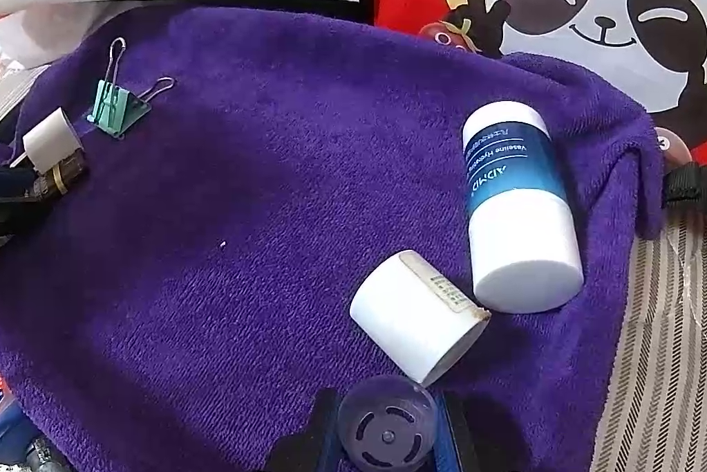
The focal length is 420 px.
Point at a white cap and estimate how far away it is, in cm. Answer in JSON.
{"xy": [407, 306], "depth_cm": 11.4}
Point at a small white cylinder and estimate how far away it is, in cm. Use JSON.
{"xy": [526, 266], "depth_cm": 11.6}
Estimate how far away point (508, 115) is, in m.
0.143
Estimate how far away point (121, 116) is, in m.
0.180
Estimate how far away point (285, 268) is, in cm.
14.9
